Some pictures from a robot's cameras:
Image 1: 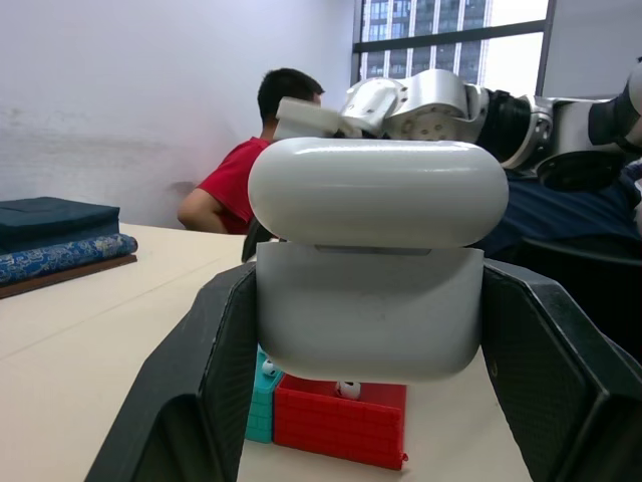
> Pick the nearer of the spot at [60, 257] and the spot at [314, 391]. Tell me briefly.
The spot at [314, 391], by the look of it.
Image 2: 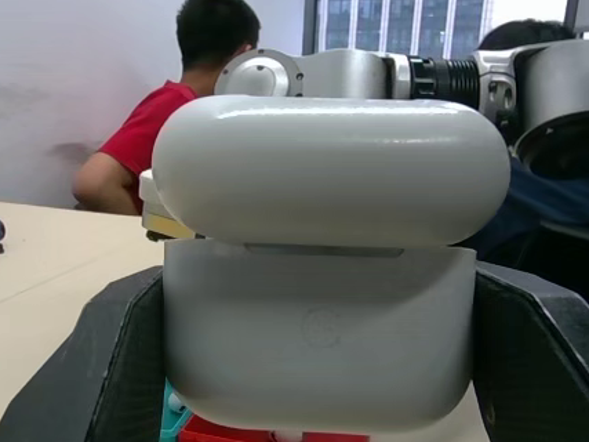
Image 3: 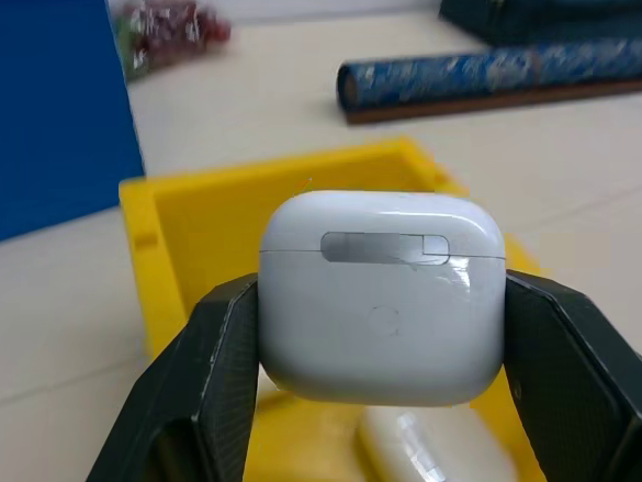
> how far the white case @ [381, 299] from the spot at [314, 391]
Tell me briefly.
approx 2.3 cm
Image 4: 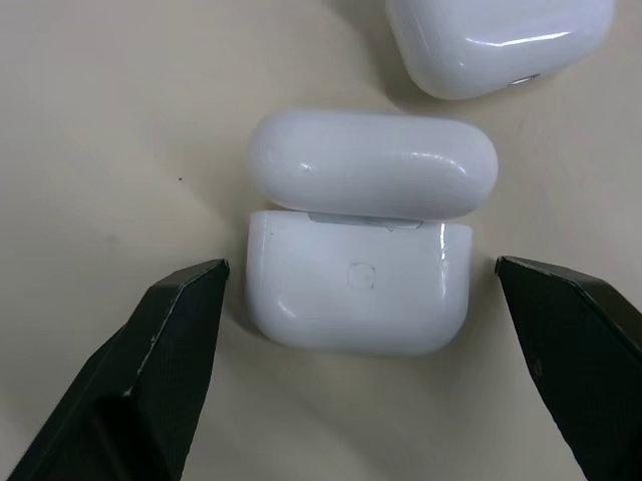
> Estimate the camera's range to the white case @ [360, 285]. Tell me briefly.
About 8.8 cm.
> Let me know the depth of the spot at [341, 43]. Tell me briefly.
I'd estimate 11.1 cm.
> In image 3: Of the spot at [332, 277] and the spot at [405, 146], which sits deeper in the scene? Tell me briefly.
The spot at [405, 146], by depth.
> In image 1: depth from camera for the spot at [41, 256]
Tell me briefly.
It's roughly 51.3 cm from the lens.
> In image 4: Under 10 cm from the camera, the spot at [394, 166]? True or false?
true
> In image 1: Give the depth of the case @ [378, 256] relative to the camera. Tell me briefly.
That's 8.5 cm.
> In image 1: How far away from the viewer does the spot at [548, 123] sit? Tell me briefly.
Roughly 32.4 cm.
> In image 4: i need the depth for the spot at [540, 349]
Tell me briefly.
8.0 cm or so.
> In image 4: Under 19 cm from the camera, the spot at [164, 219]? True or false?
true
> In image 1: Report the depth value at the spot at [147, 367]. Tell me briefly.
6.3 cm from the camera.
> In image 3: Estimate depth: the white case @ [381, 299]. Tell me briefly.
It's about 8.5 cm away.
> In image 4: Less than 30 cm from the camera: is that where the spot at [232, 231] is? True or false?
true
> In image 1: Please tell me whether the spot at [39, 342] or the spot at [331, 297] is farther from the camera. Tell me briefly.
The spot at [39, 342] lies farther out.
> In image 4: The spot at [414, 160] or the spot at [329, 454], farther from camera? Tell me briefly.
Probably the spot at [329, 454].
